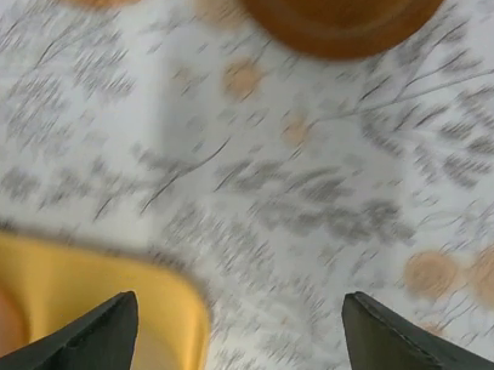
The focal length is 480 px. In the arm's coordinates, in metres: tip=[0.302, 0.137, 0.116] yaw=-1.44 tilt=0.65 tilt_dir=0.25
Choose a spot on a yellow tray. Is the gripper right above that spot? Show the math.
Yellow tray: at (58, 282)
Spot straight below the gripper: (261, 231)
Offset right in the picture ~ -0.117 m
Offset up in the picture ~ -0.030 m
Picture right, in the arm's axes = (cos(yaw), sin(yaw)) = (cos(-1.44), sin(-1.44)) = (0.130, -0.991)
Picture up, in the arm's axes = (-sin(yaw), cos(yaw)) = (0.991, 0.130)
Move = offset right * picture right + offset up * picture up = -0.117 * (0.130, -0.991) + (-0.030) * (0.991, 0.130) = (-0.045, 0.112) m
Goal = tip + move = (0.302, 0.137) + (-0.045, 0.112) = (0.257, 0.249) m
Distance to move = sqrt((-0.045)**2 + 0.112**2) = 0.121 m
Lined up (within 0.02 m)? 0.121 >= 0.02, so no
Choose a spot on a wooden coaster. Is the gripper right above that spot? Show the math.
Wooden coaster: at (336, 3)
Spot straight below the gripper: (261, 231)
Offset right in the picture ~ 0.035 m
Offset up in the picture ~ 0.111 m
Picture right, in the arm's axes = (cos(yaw), sin(yaw)) = (cos(-1.44), sin(-1.44)) = (0.130, -0.991)
Picture up, in the arm's axes = (-sin(yaw), cos(yaw)) = (0.991, 0.130)
Move = offset right * picture right + offset up * picture up = 0.035 * (0.130, -0.991) + 0.111 * (0.991, 0.130) = (0.115, -0.020) m
Goal = tip + move = (0.302, 0.137) + (0.115, -0.020) = (0.417, 0.117) m
Distance to move = sqrt(0.115**2 + (-0.020)**2) = 0.117 m
Lined up (within 0.02 m)? 0.117 >= 0.02, so no
